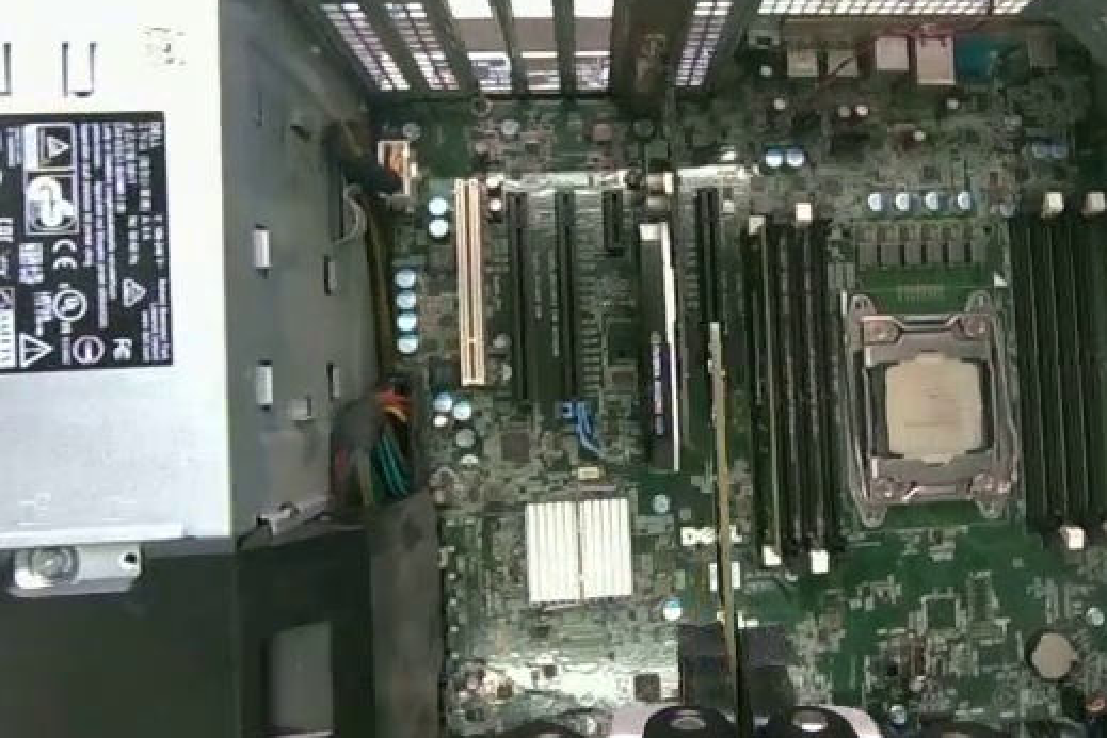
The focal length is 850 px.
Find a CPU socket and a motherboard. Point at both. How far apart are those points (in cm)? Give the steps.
CPU socket: at (926, 374), depth ≈ 37.3 cm
Motherboard: at (756, 361), depth ≈ 36.8 cm
Gap across the image ≈ 7.6 cm
Depth gap = 37.3 − 36.8 = 0.5 cm
Distance = √(gap across the image² + depth gap²) = √(7.6² + 0.5²) = 7.6 cm
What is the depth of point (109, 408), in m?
0.208
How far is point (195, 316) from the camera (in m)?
0.211
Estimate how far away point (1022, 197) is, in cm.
38.7
